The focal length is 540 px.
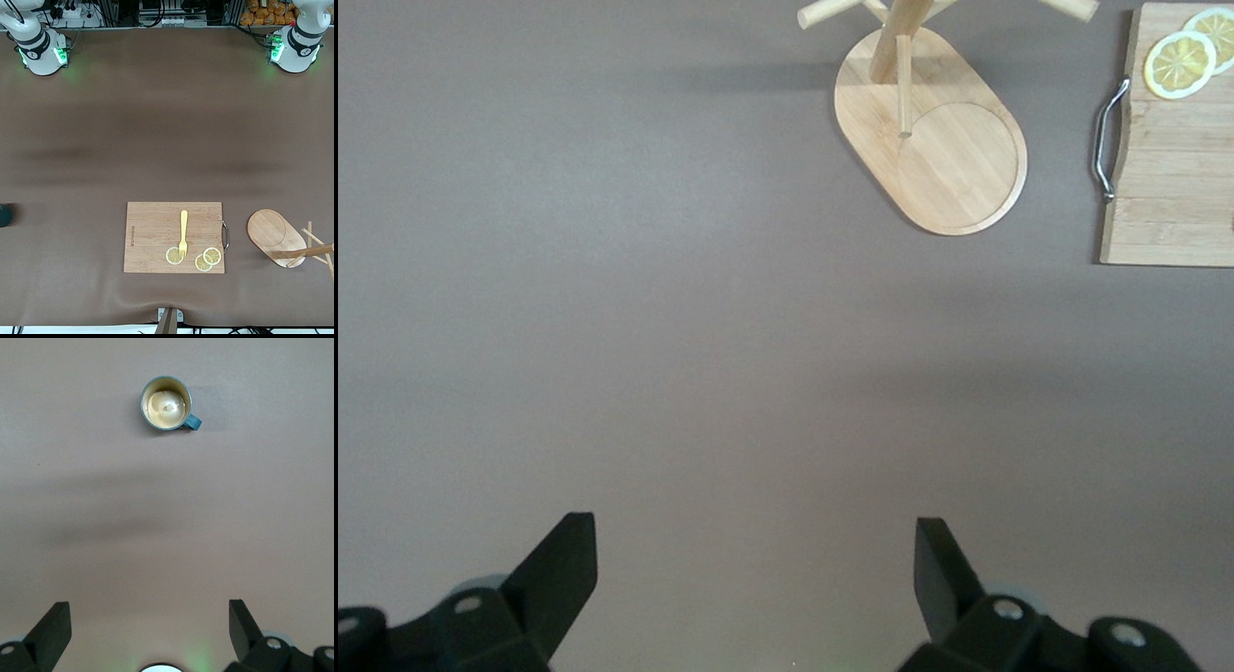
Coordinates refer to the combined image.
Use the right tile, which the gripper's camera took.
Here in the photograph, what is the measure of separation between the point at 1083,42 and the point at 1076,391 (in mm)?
350

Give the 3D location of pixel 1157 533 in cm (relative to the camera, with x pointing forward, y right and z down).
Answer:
(61.4, 42.0, 21.9)

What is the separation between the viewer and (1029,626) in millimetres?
100

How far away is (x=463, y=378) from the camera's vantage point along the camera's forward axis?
1.976ft

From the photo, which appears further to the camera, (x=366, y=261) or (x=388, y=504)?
(x=388, y=504)

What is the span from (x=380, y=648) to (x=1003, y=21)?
24.55 inches

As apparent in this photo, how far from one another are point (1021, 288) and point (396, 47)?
2.229 feet

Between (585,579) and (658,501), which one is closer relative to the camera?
(585,579)

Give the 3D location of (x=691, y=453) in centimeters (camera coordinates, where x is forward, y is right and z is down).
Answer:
(61.2, -11.1, 12.5)

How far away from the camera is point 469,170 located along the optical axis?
0.559 meters

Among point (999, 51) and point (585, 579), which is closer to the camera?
point (585, 579)

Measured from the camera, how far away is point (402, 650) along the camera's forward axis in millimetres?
99

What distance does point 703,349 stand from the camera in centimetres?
58.9

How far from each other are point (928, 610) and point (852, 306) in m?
0.455

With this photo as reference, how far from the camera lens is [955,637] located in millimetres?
95

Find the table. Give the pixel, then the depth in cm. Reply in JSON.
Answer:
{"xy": [754, 539], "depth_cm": 63.0}

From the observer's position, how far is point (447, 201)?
0.566 metres

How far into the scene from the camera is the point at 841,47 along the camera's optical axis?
52.8 centimetres
